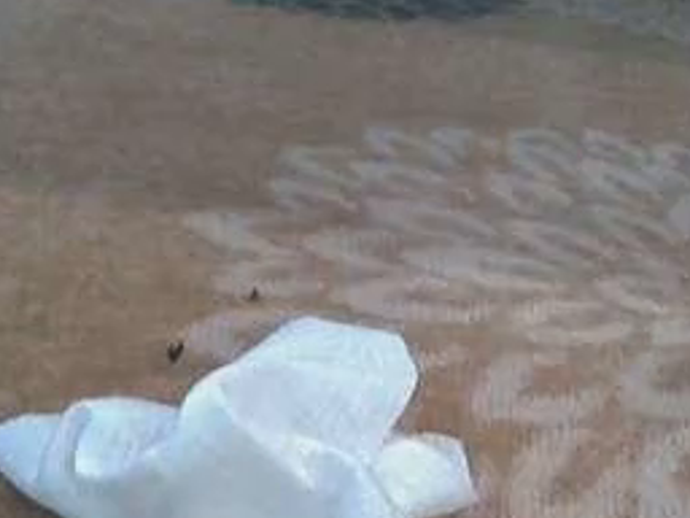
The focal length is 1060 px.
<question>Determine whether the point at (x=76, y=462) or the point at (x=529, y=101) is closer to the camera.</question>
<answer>point at (x=76, y=462)</answer>
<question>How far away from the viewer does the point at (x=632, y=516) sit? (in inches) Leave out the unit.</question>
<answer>11.5</answer>
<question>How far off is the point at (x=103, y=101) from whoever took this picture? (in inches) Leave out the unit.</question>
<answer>22.0</answer>
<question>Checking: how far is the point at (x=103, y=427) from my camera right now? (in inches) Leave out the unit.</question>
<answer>9.9</answer>
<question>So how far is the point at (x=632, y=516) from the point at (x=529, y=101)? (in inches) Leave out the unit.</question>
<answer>16.1</answer>
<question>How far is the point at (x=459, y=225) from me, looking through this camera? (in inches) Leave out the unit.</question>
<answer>18.6</answer>
